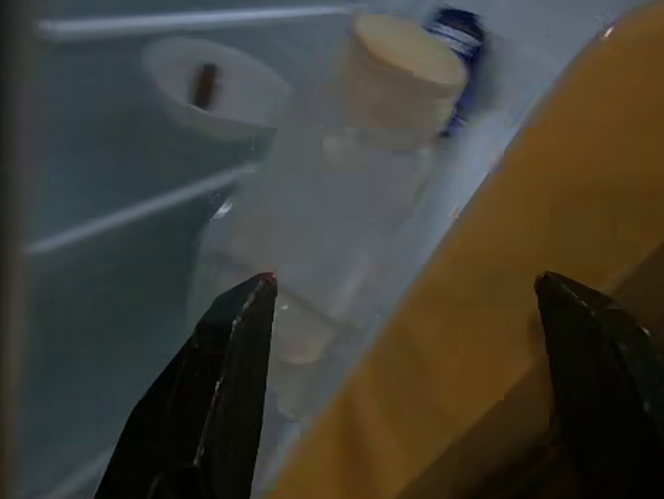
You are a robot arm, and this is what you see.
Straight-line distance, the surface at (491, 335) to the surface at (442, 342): 0.5 inches.
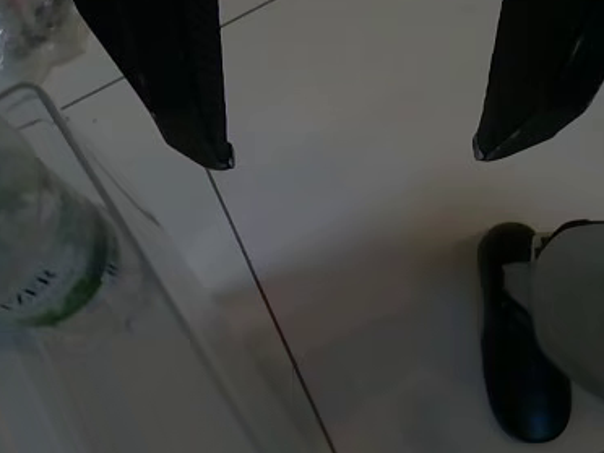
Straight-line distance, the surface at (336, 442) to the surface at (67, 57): 19.4 inches.
